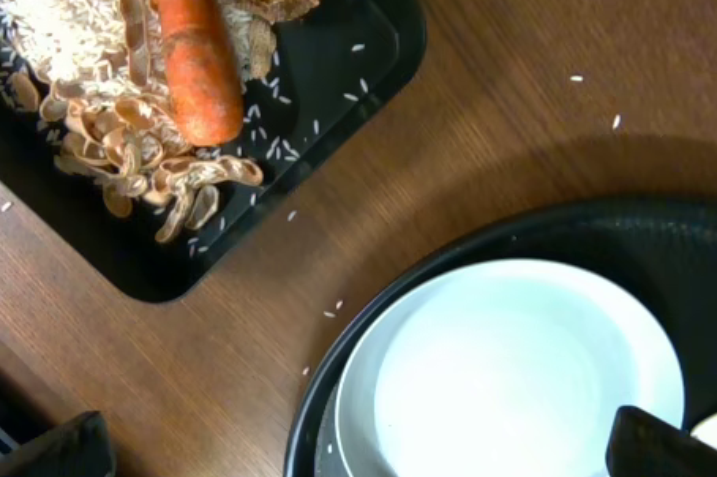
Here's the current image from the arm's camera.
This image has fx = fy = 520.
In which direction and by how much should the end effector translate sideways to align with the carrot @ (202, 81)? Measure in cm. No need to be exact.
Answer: left 7
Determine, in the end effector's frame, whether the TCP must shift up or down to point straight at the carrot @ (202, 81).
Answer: up
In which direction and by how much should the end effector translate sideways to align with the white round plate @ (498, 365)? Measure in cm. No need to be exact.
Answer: right 8
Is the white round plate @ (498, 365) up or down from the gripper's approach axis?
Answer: down
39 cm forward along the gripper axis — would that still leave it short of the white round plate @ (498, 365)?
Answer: no
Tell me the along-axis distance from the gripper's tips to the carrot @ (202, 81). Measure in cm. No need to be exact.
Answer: 16
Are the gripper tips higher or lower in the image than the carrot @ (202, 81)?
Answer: lower
